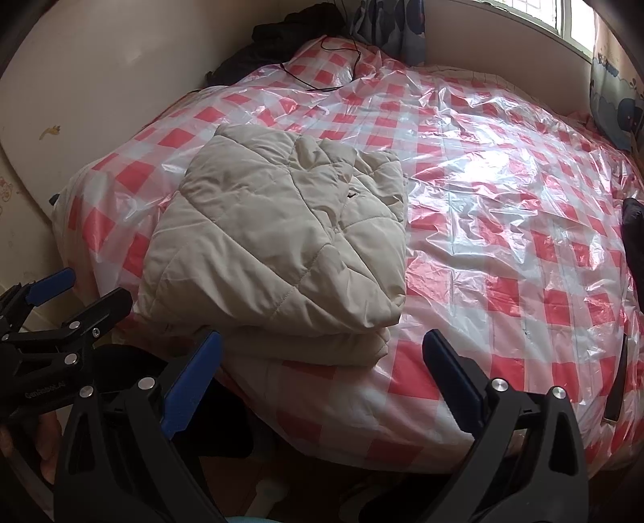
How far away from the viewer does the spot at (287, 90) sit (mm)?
570 millimeters
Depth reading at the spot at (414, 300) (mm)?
269 millimeters
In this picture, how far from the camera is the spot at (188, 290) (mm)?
183 millimeters
